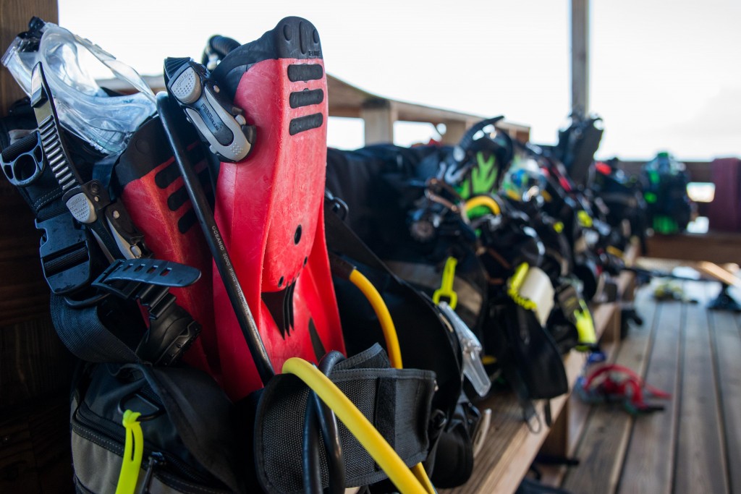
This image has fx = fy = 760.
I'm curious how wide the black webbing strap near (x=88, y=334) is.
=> About 0.06 m
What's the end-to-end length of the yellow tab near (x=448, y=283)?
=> About 0.08 m
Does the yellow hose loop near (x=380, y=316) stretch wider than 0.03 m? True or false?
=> False
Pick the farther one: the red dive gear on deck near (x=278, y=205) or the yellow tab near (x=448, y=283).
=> The yellow tab
